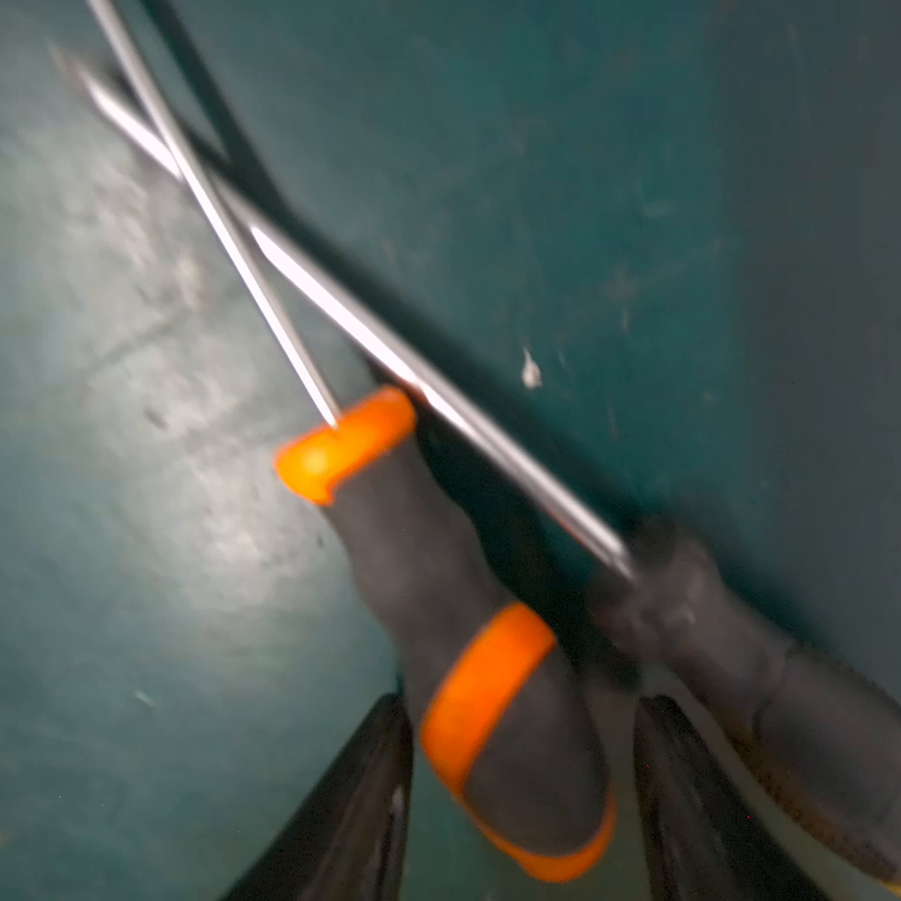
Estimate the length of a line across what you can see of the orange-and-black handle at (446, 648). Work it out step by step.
Actual size: about 2.2 cm
Edges: (402, 672), (527, 607)
Size in the image = sqrt((527 - 402)^2 + (672 - 607)^2) = 141 px
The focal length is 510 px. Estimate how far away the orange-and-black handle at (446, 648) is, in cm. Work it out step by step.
Distance = focal length * actual size / size in the image = 510 * 2.2 / 141 = 8.0 cm
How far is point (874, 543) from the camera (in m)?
0.107
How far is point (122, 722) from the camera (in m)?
0.101
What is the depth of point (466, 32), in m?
0.075
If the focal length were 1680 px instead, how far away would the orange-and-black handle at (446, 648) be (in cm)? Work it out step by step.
Distance = focal length * actual size / size in the image = 1680 * 2.2 / 141 = 26.2 cm
